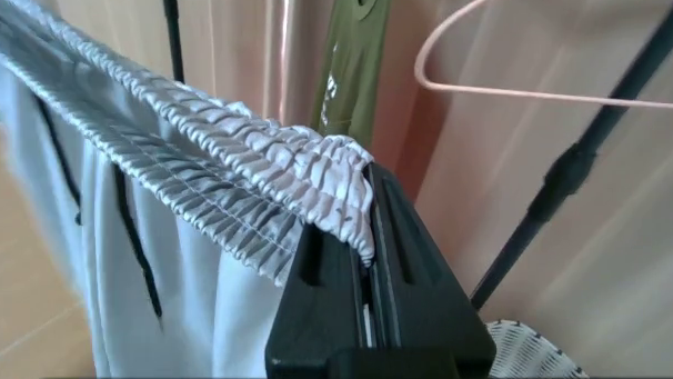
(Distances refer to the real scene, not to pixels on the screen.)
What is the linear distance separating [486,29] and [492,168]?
23.7 centimetres

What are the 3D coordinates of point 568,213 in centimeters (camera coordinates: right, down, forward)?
(39.6, 4.2, 61.9)

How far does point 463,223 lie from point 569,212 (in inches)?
7.44

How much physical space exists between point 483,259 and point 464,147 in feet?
0.85

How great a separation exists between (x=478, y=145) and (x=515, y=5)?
226mm

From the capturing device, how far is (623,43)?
453 millimetres

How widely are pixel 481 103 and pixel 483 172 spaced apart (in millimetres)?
133

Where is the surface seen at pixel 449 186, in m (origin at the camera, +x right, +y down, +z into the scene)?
(0.222, -0.006, 0.715)

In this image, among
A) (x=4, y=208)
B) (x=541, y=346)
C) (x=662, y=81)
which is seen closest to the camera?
(x=662, y=81)

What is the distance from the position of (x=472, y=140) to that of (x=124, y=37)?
3.113 ft

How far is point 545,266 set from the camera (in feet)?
2.32

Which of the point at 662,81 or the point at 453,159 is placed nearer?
the point at 662,81

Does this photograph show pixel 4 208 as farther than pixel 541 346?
Yes

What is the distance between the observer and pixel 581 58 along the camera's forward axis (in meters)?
0.49

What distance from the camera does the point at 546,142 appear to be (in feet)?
1.87

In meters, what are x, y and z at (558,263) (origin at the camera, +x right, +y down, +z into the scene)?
(0.421, 0.142, 0.689)

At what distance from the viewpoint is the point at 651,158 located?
0.51m

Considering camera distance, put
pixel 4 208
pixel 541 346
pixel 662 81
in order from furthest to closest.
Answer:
pixel 4 208 > pixel 541 346 > pixel 662 81

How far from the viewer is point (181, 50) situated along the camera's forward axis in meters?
0.91

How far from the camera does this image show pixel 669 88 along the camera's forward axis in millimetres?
457

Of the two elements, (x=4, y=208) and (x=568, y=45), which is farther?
(x=4, y=208)

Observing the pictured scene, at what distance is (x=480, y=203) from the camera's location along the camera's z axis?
702 millimetres

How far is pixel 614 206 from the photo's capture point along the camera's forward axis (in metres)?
0.57
